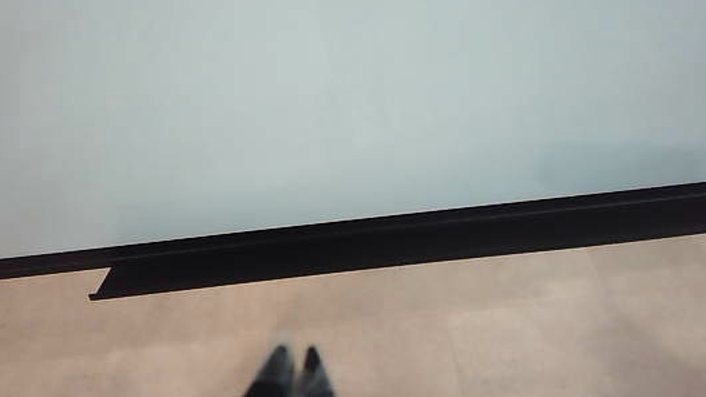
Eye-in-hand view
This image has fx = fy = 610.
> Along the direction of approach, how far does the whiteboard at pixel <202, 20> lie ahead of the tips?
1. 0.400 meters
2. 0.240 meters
2
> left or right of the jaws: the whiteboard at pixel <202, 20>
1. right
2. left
2
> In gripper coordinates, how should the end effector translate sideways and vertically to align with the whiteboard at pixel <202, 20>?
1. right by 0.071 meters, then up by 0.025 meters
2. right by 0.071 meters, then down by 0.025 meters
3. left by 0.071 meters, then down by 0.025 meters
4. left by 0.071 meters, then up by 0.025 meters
3
